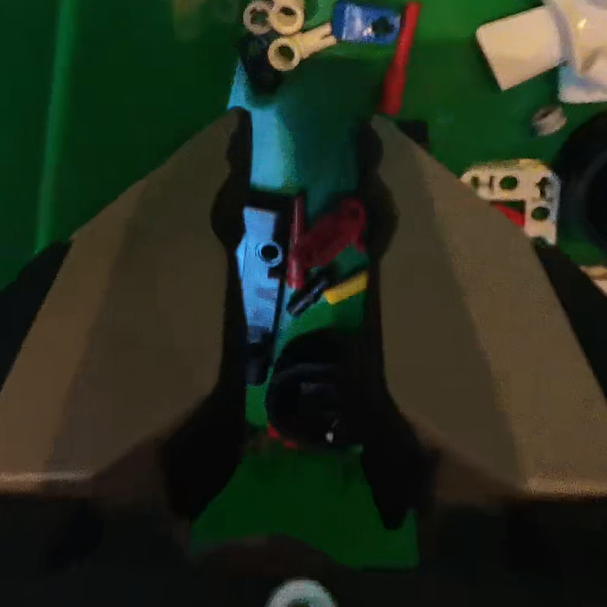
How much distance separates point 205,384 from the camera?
0.250 ft

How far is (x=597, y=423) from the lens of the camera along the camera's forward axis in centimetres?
7.3

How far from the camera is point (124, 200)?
0.331ft

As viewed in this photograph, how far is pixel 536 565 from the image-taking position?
6.7 cm
